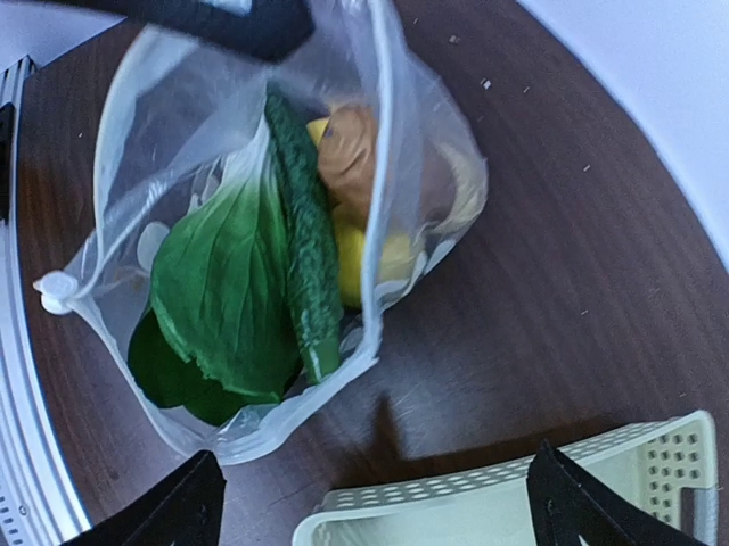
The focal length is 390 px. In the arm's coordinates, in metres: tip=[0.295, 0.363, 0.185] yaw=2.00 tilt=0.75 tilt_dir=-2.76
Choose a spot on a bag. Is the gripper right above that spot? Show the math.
Bag: pixel (165, 76)
Where the gripper would land: (364, 429)
Error right in the image: about -0.055 m
Error up in the image: about 0.098 m
Image right, in the arm's axes = (cos(yaw), sin(yaw)) = (cos(2.00), sin(2.00)) = (-0.416, 0.909)
Image up, in the arm's axes = (-sin(yaw), cos(yaw)) = (-0.909, -0.416)
Move = error right * image right + error up * image up = -0.055 * (-0.416, 0.909) + 0.098 * (-0.909, -0.416) = (-0.066, -0.091) m
New position = tip + move = (0.295, 0.363) + (-0.066, -0.091) = (0.229, 0.272) m
Distance to move = sqrt((-0.066)^2 + (-0.091)^2) = 0.112 m
Lined up (within 0.02 m)? 0.112 >= 0.02, so no
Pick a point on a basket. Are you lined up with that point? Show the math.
Basket: pixel (646, 461)
Where the gripper would land: (364, 429)
Error right in the image: about 0.241 m
Error up in the image: about -0.057 m
Image right, in the arm's axes = (cos(yaw), sin(yaw)) = (cos(2.00), sin(2.00)) = (-0.416, 0.909)
Image up, in the arm's axes = (-sin(yaw), cos(yaw)) = (-0.909, -0.416)
Move = error right * image right + error up * image up = 0.241 * (-0.416, 0.909) + (-0.057) * (-0.909, -0.416) = (-0.048, 0.243) m
New position = tip + move = (0.295, 0.363) + (-0.048, 0.243) = (0.247, 0.606) m
Distance to move = sqrt((-0.048)^2 + 0.243^2) = 0.248 m
Lined up (within 0.02 m)? 0.248 >= 0.02, so no
